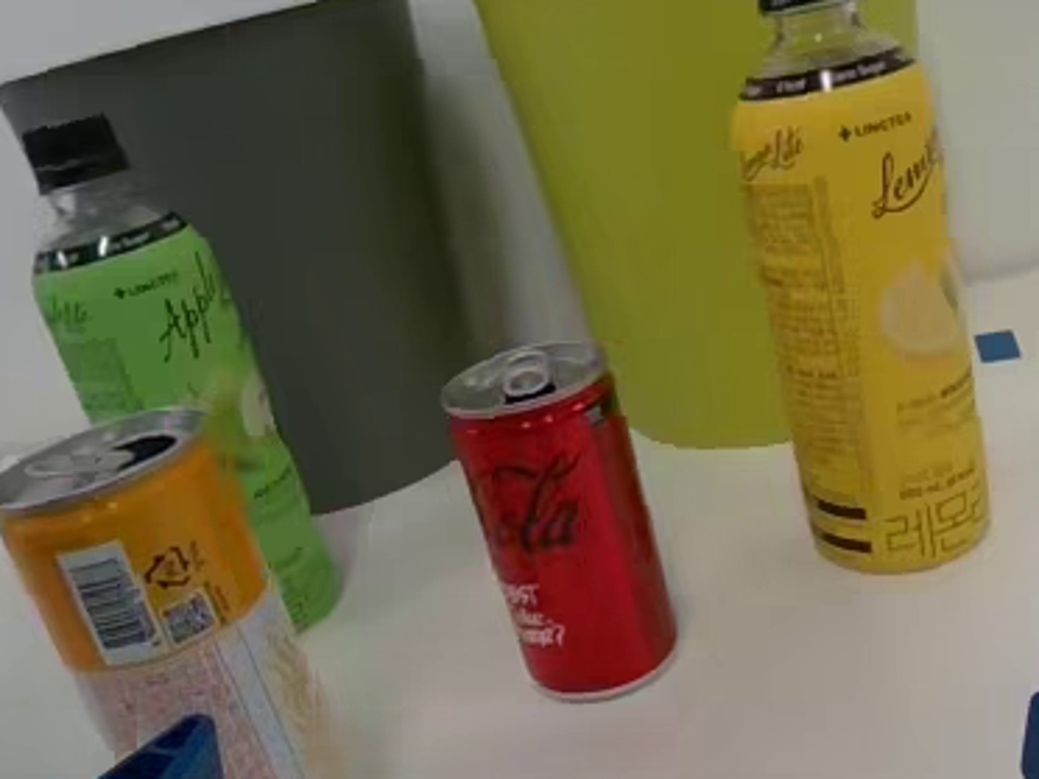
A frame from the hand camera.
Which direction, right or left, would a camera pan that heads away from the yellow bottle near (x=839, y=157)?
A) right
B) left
B
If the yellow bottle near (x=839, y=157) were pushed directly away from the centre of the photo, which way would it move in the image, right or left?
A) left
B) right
B
